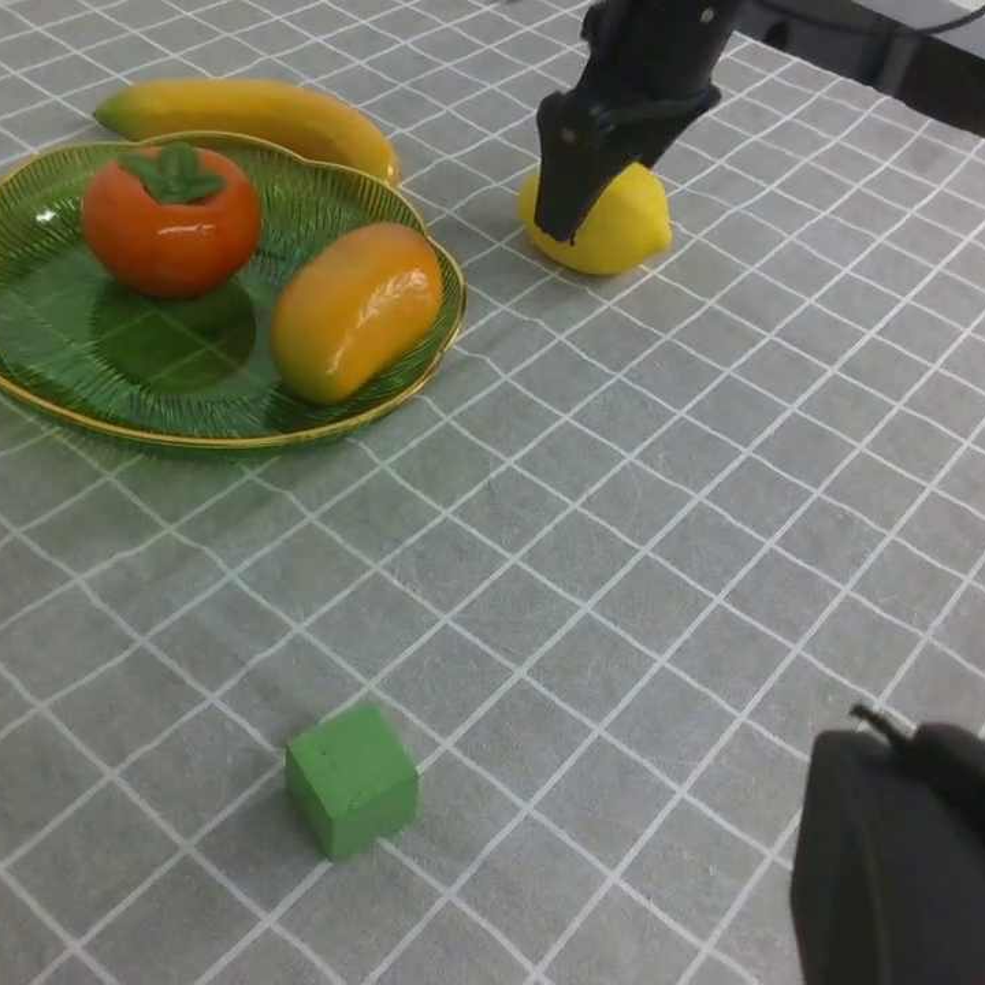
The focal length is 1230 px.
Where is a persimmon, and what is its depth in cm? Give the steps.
Pixel: (167, 209)
Opposite edges: (90, 249), (256, 194)
Size in pixels = sqrt((256 - 90)**2 + (249 - 194)**2) = 175 px
Real size ~ 8.5 cm
Distance from the camera = focal length * real size / size in pixels = 1230 * 8.5 / 175 = 59.7 cm
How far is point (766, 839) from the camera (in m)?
0.47
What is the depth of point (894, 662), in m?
0.53
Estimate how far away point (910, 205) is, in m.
0.82
